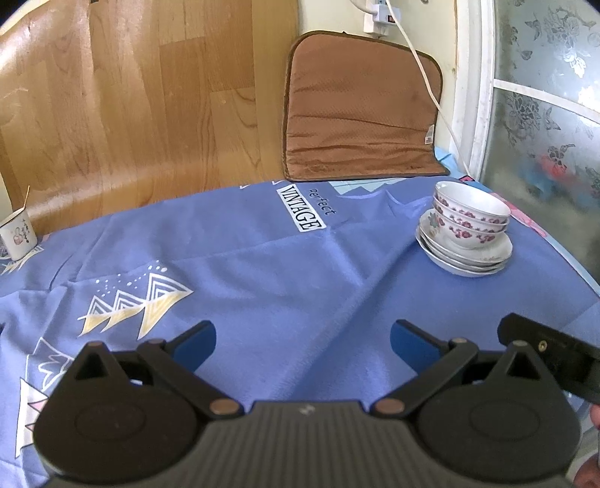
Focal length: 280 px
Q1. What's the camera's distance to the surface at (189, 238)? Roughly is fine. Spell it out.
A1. Three hundred fifty-seven millimetres.

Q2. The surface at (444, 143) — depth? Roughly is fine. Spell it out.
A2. Six hundred forty-six millimetres.

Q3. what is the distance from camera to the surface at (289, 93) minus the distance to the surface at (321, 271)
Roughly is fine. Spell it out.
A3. One hundred ninety-two millimetres.

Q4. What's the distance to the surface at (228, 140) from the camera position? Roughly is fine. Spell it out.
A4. Five hundred eighteen millimetres.

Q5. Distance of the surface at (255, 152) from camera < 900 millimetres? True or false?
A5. True.

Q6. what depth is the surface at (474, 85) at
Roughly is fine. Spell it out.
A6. Five hundred eighteen millimetres.

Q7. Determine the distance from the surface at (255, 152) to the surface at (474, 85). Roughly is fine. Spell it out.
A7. Five hundred seventy-nine millimetres.

